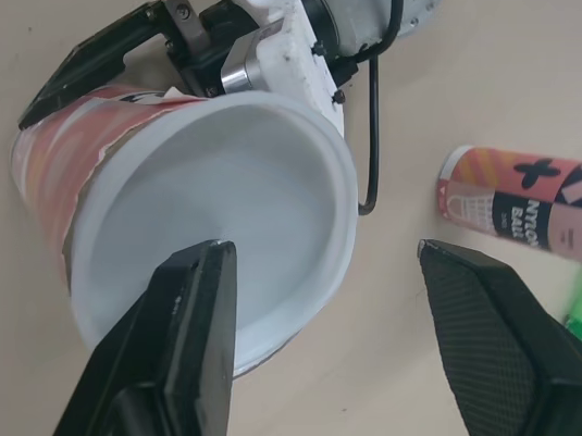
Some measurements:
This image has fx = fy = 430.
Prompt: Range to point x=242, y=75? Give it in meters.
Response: 0.146 meters

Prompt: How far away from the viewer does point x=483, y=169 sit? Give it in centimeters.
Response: 31.7 centimeters

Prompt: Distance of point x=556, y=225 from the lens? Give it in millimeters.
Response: 270 millimeters

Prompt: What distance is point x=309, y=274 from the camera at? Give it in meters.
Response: 0.114 meters

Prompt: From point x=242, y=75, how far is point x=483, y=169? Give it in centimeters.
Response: 23.6 centimeters

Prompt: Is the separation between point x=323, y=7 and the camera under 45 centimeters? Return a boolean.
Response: true

